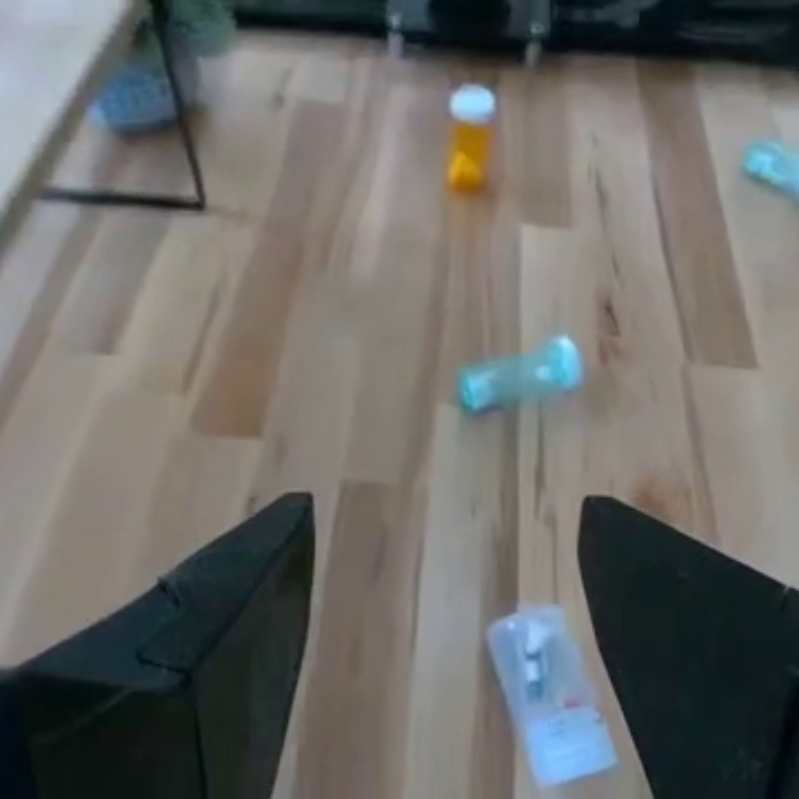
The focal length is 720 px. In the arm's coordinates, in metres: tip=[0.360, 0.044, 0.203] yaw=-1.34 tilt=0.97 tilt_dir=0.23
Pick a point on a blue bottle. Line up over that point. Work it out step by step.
Blue bottle: pixel (507, 380)
Spot straight below the gripper: (424, 772)
Offset right in the image ≈ 0.047 m
Offset up in the image ≈ 0.181 m
Image right, in the arm's axes = (cos(yaw), sin(yaw)) = (cos(-1.34), sin(-1.34)) = (0.229, -0.973)
Image up, in the arm's axes = (-sin(yaw), cos(yaw)) = (0.973, 0.229)
Move = offset right · image right + offset up · image up = 0.047 · (0.229, -0.973) + 0.181 · (0.973, 0.229) = (0.187, -0.004) m
Target = tip + move = (0.360, 0.044) + (0.187, -0.004) = (0.547, 0.040) m
Distance to move = √(0.187² + (-0.004)²) = 0.187 m
Already lined up (within 0.02 m)? 0.187 ≥ 0.02, so no
